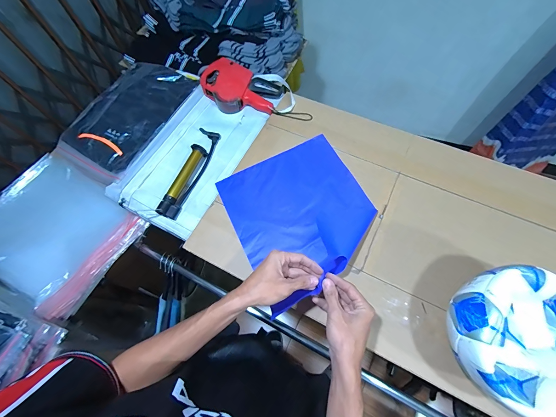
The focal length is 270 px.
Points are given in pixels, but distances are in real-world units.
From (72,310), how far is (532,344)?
3.042 ft

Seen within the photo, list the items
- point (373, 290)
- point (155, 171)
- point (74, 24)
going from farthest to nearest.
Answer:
point (74, 24)
point (155, 171)
point (373, 290)

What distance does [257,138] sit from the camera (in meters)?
0.714

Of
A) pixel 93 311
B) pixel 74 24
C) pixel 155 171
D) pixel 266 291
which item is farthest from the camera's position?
pixel 74 24

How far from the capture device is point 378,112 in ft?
5.835

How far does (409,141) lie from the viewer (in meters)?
0.666

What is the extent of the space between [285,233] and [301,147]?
0.232m

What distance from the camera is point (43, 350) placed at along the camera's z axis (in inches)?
18.08

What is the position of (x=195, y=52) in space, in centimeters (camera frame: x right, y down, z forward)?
(-30.2, -56.7, 98.6)

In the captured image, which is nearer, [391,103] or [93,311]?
[93,311]

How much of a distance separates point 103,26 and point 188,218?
1.667 m

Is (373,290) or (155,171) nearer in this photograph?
(373,290)

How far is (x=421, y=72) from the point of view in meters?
1.555

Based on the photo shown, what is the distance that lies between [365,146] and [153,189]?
53.2 cm

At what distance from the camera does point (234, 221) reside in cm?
61.0

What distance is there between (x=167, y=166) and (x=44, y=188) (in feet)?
1.424

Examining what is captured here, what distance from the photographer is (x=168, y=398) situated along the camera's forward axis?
12.03 inches

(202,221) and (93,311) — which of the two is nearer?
(202,221)

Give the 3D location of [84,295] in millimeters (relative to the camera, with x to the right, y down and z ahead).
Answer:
(-472, 213, 660)

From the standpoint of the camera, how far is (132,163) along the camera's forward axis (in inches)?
27.78

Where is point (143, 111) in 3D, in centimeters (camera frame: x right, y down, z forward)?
(-39.9, -28.8, 80.4)

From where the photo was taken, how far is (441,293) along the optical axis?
521 millimetres

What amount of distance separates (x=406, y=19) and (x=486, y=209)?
4.264 ft
